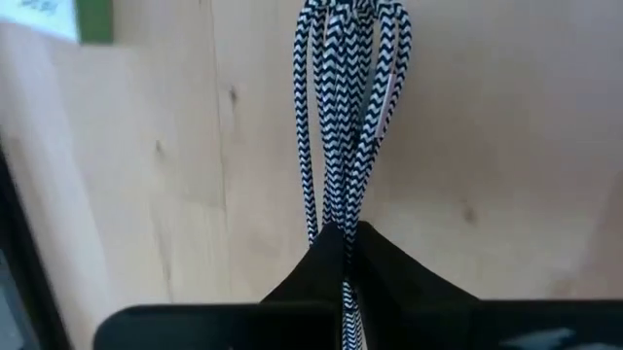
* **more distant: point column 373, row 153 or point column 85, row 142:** Point column 85, row 142
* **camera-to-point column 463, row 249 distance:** 115 mm
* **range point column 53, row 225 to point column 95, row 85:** 114 mm
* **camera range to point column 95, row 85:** 147 mm
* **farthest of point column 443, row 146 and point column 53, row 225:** Point column 53, row 225
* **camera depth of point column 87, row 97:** 151 mm
